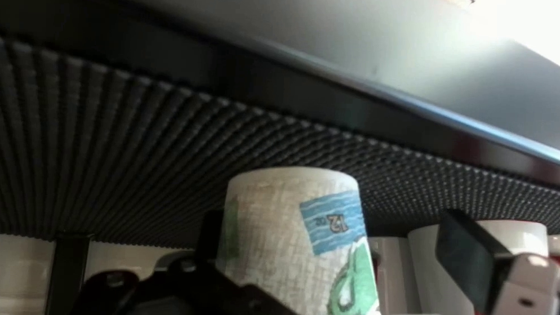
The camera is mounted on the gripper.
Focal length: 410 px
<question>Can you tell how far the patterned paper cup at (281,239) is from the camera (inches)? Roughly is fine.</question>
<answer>approximately 6 inches</answer>
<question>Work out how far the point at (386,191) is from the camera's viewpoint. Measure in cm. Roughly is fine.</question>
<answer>approximately 20 centimetres</answer>
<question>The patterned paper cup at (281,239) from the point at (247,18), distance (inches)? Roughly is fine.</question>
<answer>approximately 3 inches</answer>
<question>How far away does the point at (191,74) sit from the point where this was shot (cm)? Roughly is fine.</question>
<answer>approximately 10 centimetres</answer>
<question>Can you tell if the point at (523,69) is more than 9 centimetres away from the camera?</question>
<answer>yes</answer>
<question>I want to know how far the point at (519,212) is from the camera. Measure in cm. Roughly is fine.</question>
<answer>approximately 23 centimetres</answer>
